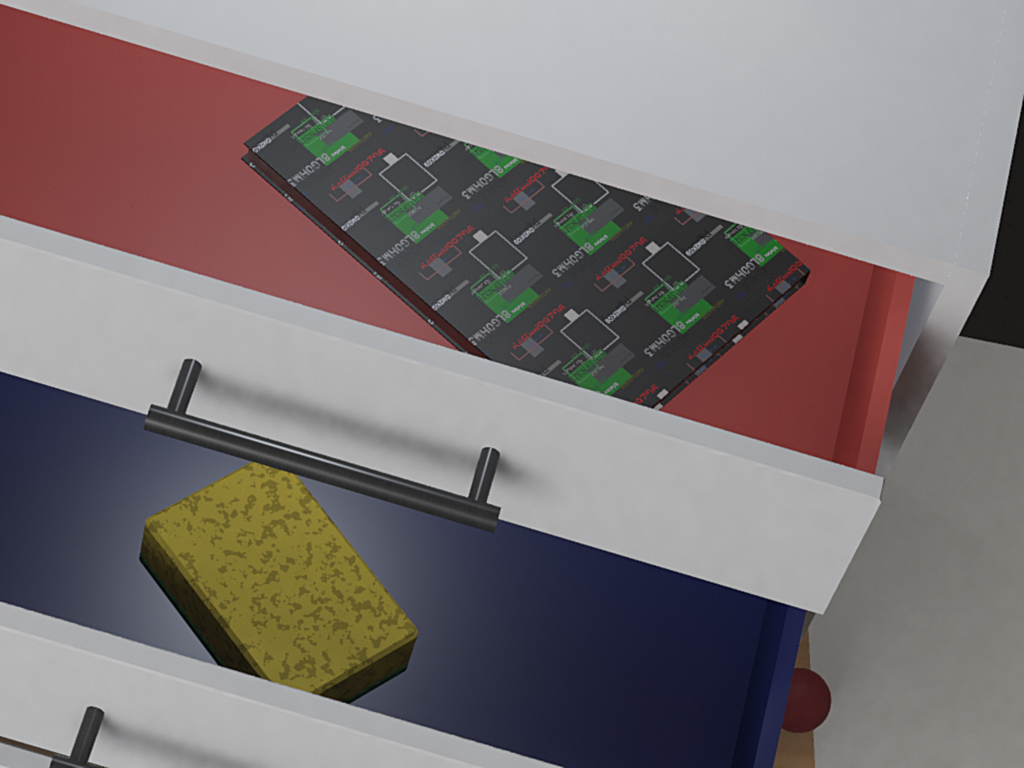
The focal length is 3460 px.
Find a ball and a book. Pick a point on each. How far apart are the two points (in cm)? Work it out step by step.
Ball: pixel (806, 702), depth ≈ 191.7 cm
Book: pixel (528, 252), depth ≈ 150.0 cm
Offset in the image plane ≈ 28.1 cm
Depth offset = 191.7 - 150.0 = 41.7 cm
Total distance = sqrt(offset in the image plane^2 + depth offset^2) = sqrt(28.1^2 + 41.7^2) = 50.3 cm
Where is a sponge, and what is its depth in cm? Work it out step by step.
Pixel: (276, 586)
Edge pixels: (196, 491), (357, 698)
Span in pixels = sqrt((357 - 196)^2 + (698 - 491)^2) = 262 px
True span ≈ 11.4 cm
Distance = focal length * true span / span in pixels = 3460 * 11.4 / 262 = 150.5 cm
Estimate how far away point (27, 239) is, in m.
1.362
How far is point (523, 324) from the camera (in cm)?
147.9
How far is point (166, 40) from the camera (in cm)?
141.5
